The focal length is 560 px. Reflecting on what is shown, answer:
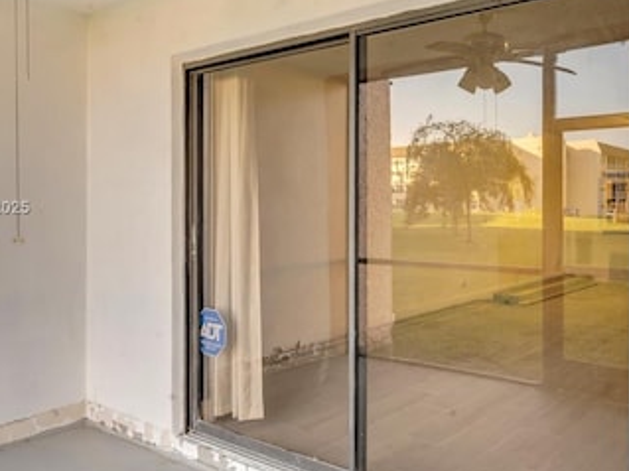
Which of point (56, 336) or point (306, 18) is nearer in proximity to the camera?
point (306, 18)

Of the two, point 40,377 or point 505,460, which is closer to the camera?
point 505,460

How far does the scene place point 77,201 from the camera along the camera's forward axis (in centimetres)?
381

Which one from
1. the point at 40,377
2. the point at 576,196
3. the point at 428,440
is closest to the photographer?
the point at 576,196

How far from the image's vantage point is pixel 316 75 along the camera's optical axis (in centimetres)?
302

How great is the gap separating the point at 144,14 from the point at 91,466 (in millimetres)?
2462

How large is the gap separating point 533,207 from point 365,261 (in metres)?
0.99

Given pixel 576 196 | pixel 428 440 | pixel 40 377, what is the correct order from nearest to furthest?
pixel 576 196 → pixel 428 440 → pixel 40 377

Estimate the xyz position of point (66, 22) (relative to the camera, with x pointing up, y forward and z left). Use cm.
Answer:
(131, 368, 147)

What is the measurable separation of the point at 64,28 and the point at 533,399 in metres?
3.59

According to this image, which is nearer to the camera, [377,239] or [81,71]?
[377,239]

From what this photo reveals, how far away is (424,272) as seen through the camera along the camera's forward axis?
3273mm

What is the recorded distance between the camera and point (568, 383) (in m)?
3.04

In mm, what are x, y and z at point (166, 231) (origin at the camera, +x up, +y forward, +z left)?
(30, 3294, 781)

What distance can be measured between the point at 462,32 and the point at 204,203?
1758mm

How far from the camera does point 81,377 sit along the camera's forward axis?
3.88m

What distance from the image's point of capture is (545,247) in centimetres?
284

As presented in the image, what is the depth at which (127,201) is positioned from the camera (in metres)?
3.55

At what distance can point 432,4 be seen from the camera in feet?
6.92

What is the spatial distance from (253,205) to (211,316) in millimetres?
665

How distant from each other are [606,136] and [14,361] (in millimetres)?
3425

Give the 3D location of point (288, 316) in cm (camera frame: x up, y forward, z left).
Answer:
(-50, 363, 13)

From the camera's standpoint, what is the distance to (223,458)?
9.97ft
